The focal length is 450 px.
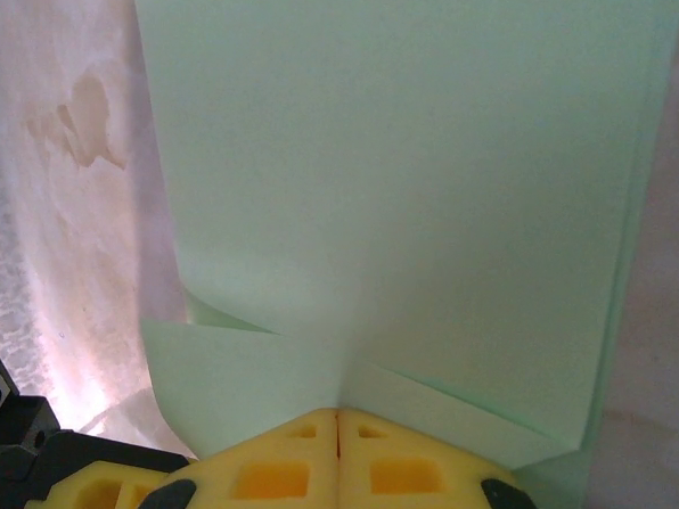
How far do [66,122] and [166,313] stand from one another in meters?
0.075

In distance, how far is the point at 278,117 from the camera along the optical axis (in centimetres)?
8.2

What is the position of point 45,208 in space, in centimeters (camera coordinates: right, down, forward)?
(-12.4, -1.9, 18.6)

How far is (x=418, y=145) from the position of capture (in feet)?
0.213

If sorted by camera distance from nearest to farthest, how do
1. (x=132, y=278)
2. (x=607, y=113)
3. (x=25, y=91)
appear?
(x=607, y=113) → (x=132, y=278) → (x=25, y=91)

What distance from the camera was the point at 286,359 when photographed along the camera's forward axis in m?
0.097

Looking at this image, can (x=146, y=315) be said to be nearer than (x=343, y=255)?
No

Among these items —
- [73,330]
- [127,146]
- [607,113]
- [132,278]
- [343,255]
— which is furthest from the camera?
[73,330]

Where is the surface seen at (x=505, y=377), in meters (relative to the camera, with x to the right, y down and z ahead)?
(0.024, 0.018, 0.065)

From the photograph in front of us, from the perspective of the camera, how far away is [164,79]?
0.103m

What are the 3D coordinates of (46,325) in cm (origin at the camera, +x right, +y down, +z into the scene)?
(-15.7, 3.8, 23.5)

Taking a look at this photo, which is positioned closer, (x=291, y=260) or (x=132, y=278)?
(x=291, y=260)

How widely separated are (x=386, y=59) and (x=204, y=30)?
45 millimetres

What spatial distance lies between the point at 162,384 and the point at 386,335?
3.63 inches

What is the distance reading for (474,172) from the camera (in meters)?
0.061

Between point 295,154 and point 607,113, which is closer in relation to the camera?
point 607,113

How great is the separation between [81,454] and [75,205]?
88 mm

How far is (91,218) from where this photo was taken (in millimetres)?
155

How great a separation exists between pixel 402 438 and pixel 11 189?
8.90 inches

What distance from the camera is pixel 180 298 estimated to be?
0.412 feet

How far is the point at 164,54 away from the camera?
0.331 ft

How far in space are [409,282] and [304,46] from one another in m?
0.043

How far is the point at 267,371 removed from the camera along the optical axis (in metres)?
0.102
